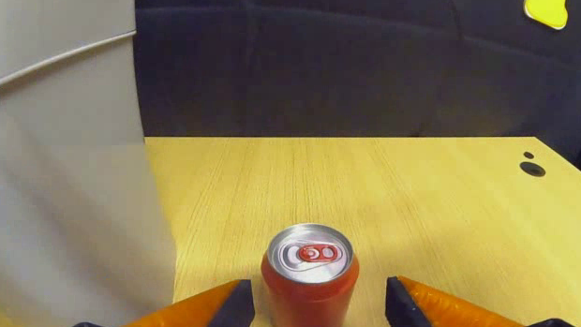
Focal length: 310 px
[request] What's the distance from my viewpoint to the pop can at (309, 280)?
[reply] about 15.4 centimeters
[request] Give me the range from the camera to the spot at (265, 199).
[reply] about 39.3 centimeters
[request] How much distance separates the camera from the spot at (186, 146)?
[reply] about 50.6 centimeters
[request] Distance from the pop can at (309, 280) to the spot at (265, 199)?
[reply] about 24.4 centimeters
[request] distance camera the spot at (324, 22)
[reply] about 38.4 centimeters
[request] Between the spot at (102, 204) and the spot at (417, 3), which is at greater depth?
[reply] the spot at (417, 3)
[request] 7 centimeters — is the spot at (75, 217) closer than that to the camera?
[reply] no
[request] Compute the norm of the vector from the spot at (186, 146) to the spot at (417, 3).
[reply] about 46.3 centimeters
